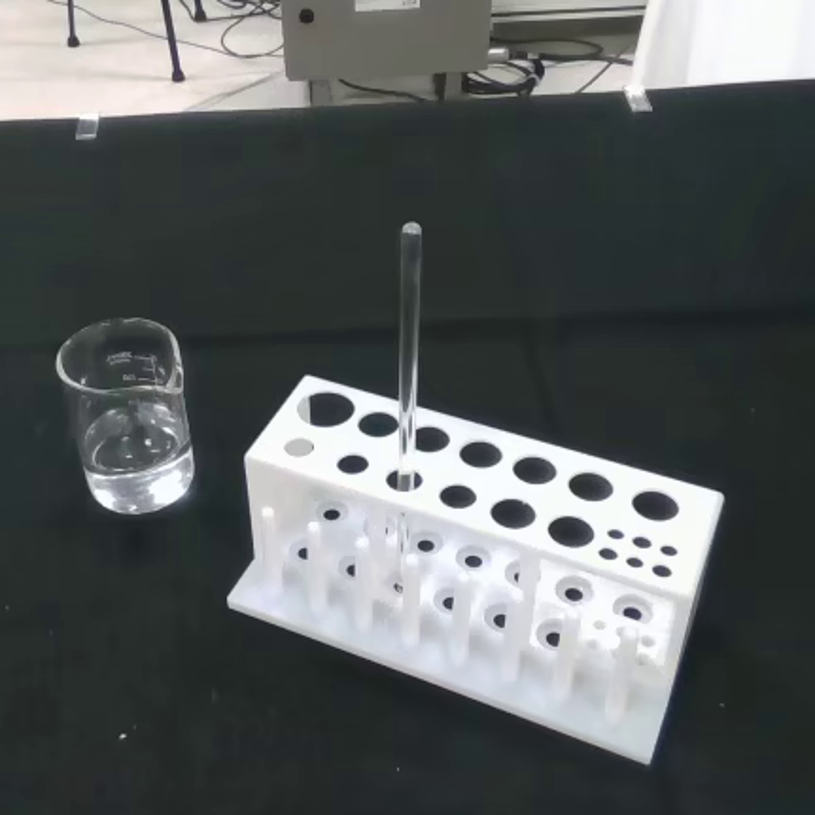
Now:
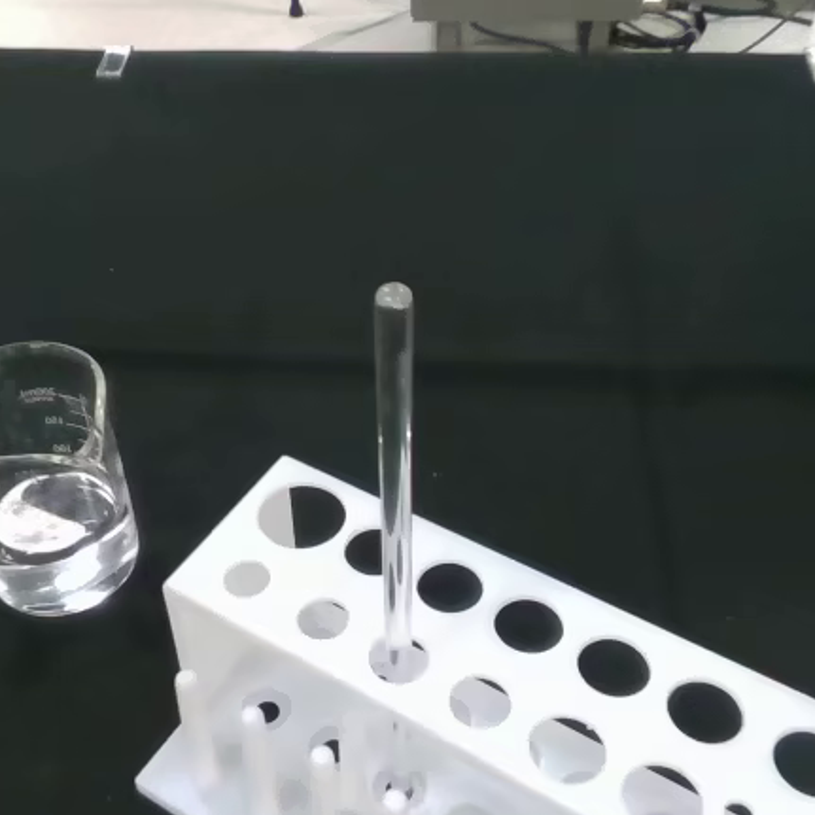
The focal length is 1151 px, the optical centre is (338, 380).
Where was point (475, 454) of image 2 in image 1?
[421, 385]
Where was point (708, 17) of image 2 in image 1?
[545, 64]
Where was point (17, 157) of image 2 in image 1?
[29, 206]
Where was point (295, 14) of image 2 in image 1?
[177, 79]
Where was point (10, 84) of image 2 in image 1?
[7, 149]
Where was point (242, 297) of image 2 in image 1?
[231, 295]
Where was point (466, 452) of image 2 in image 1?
hidden
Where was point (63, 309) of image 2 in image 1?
[95, 313]
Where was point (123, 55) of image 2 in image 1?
[94, 121]
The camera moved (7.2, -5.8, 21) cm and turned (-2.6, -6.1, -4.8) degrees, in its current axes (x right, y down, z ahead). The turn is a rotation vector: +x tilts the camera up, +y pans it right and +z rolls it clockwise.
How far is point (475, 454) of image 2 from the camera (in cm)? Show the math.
Match in image 1: (421, 385)
Lens distortion: small
Without the rotation = (421, 385) rotated by (2.6, 6.1, 4.8) degrees = (547, 345)
Disparity in y = 345 - 454 = -109 px
Pixels from centre = 345 - 380 = -35 px
Depth = (focal length * move down - pixels from centre * move ahead) / disparity = (1151 * (-5.8) - (-35) * 21) / (-109) = (-6675.8 - (-735)) / (-109) = -5940.8 / (-109) = 54.5 cm
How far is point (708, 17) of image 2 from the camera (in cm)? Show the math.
Match in image 1: (545, 64)
Lens distortion: small
Without the rotation = (545, 64) rotated by (2.6, 6.1, 4.8) degrees = (707, 22)
Disparity in y = 22 - 17 = 5 px, too small to triangulate
Depth: about 243.2 cm
